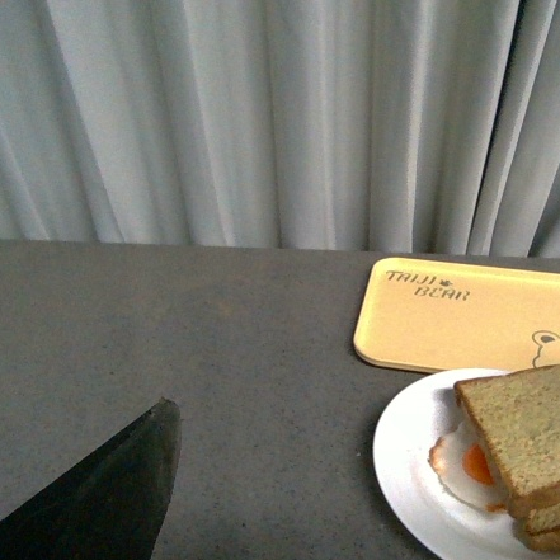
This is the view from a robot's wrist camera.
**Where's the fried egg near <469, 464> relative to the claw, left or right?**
Right

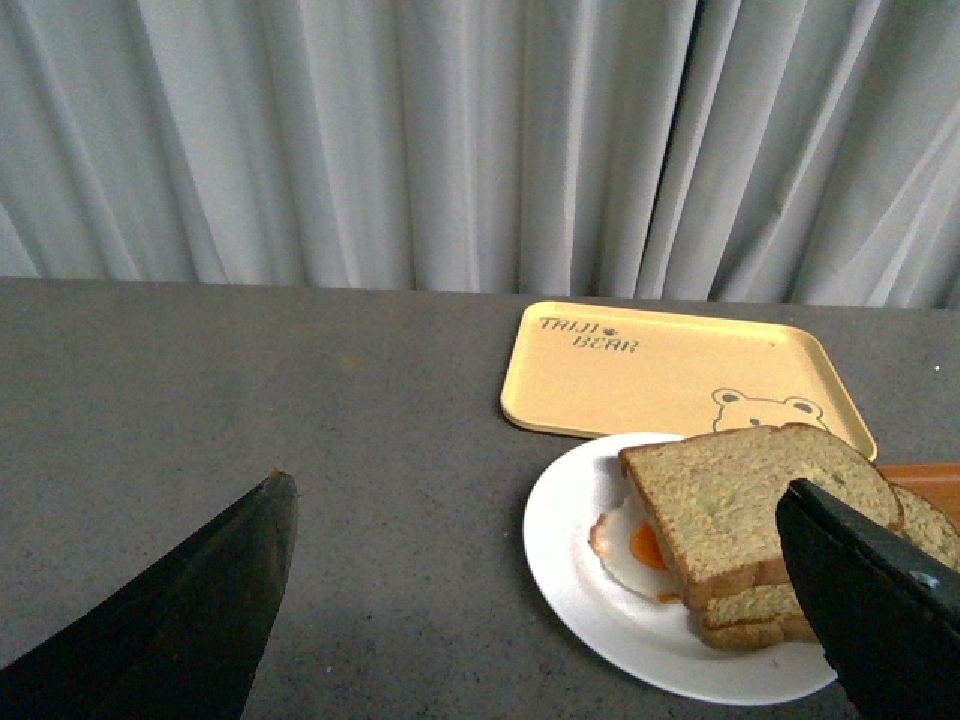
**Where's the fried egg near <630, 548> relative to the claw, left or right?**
Right

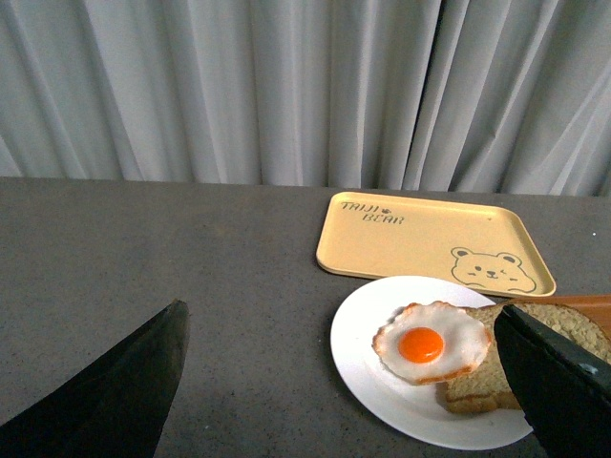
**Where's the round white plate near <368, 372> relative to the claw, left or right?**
Right

